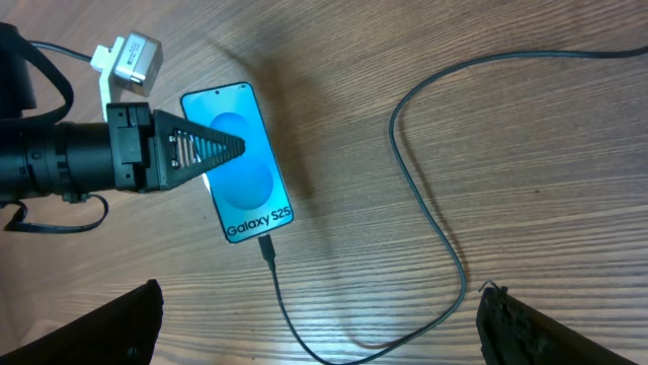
the spot at pixel (x=62, y=245) / the spot at pixel (x=599, y=211) distance (mm) = 779
the spot at pixel (x=599, y=211) camera distance (mm) = 238
the spot at pixel (x=639, y=167) / the spot at pixel (x=320, y=296) distance (mm) = 291
farther from viewpoint the spot at pixel (x=320, y=296) vs the spot at pixel (x=173, y=263) = spot at pixel (x=173, y=263)
dist the spot at pixel (x=173, y=263) to the spot at pixel (x=252, y=198) (mm) = 228
distance camera to the spot at pixel (x=62, y=245) (mm) = 601
the spot at pixel (x=639, y=167) depth (mm) = 226
